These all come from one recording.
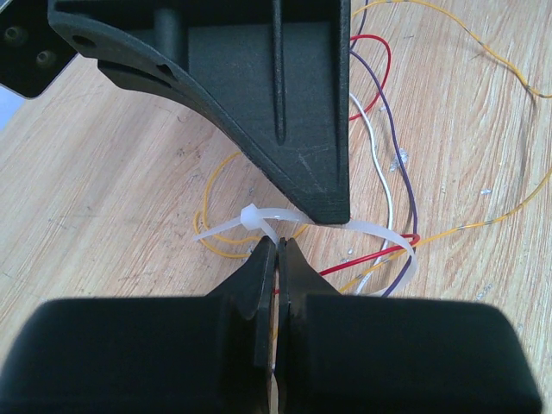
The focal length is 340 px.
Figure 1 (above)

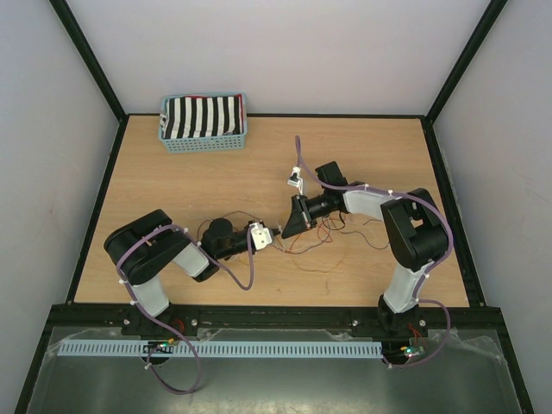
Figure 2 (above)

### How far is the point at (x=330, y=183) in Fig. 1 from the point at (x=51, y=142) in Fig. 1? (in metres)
about 0.399 m

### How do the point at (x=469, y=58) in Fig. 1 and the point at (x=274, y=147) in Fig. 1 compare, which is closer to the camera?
the point at (x=274, y=147) in Fig. 1

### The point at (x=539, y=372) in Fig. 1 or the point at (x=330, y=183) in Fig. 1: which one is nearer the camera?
the point at (x=330, y=183) in Fig. 1

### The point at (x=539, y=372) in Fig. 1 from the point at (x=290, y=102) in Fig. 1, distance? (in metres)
about 0.154 m

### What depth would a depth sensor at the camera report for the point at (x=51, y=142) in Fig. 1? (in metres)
about 0.393 m

